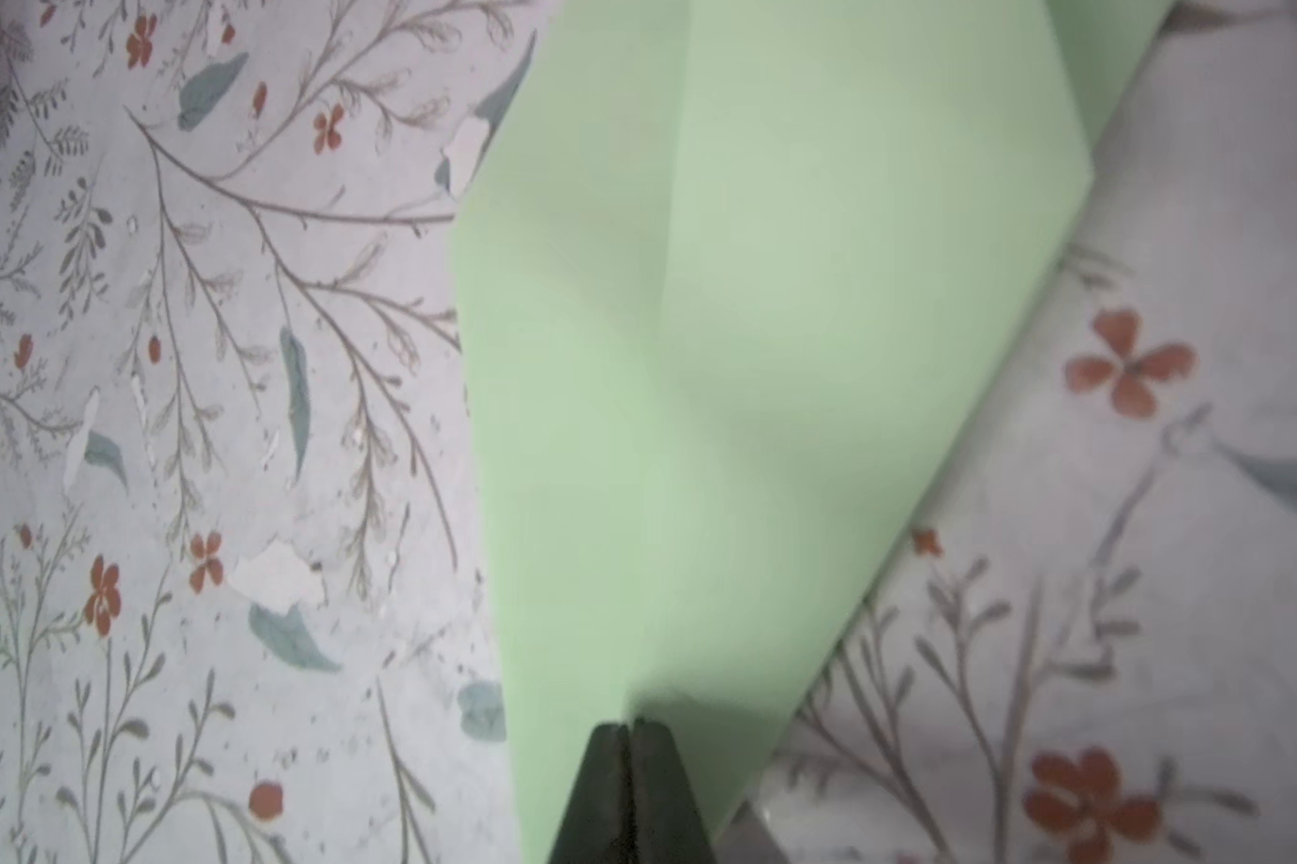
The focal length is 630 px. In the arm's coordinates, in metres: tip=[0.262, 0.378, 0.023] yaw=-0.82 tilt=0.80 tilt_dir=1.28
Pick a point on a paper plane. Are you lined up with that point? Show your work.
Paper plane: at (763, 290)
Where the gripper would land, going straight down: (645, 750)
Offset right in the picture ≈ 0.025 m
Offset up in the picture ≈ 0.065 m
Picture right, in the arm's axes = (cos(yaw), sin(yaw)) = (cos(-0.82), sin(-0.82)) = (0.682, -0.731)
Picture up, in the arm's axes = (-sin(yaw), cos(yaw)) = (0.731, 0.682)
Move = offset right × picture right + offset up × picture up = 0.025 × (0.682, -0.731) + 0.065 × (0.731, 0.682) = (0.065, 0.026) m
Target = tip + move = (0.262, 0.378) + (0.065, 0.026) = (0.327, 0.404) m
Length of the move = √(0.065² + 0.026²) = 0.070 m
Lined up (within 0.02 m)? 0.070 ≥ 0.02, so no
